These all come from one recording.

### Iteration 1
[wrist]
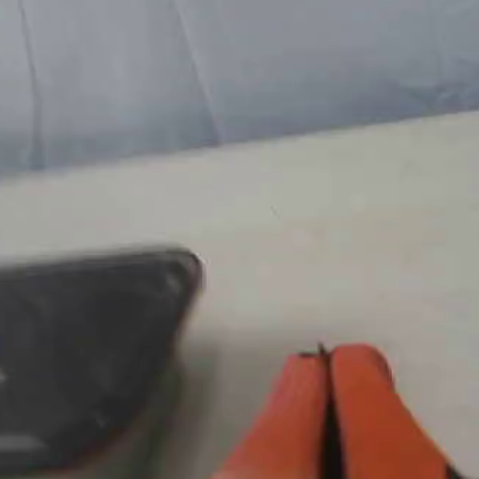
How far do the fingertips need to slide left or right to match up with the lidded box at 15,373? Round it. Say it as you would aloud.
fifteen centimetres to the left
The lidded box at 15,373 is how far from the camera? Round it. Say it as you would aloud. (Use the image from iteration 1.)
thirty-five centimetres

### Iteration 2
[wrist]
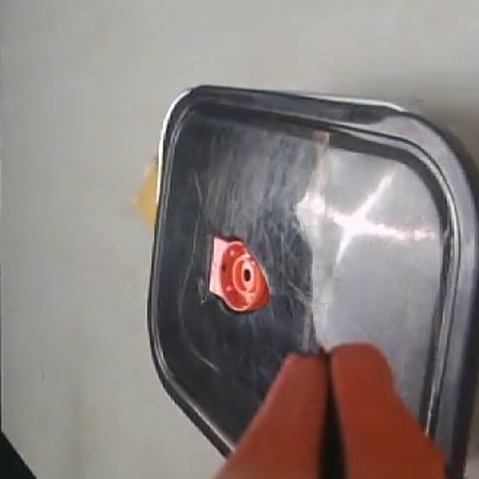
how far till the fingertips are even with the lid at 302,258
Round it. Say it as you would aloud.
fifteen centimetres
